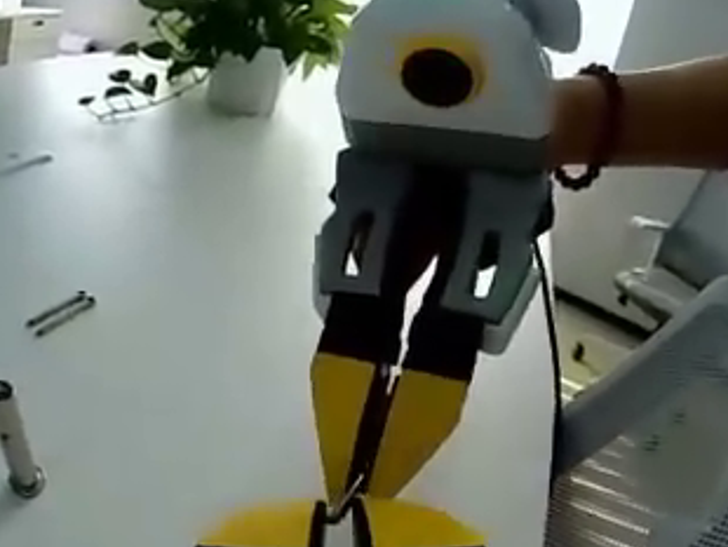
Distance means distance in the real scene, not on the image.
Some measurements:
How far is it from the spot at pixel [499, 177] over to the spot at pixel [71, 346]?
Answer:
Straight line: 0.258 meters.
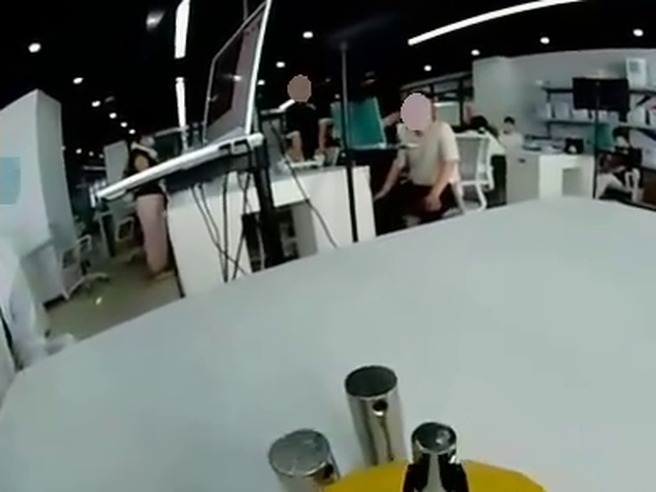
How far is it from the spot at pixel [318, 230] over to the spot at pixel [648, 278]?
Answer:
Straight line: 1.882 meters.
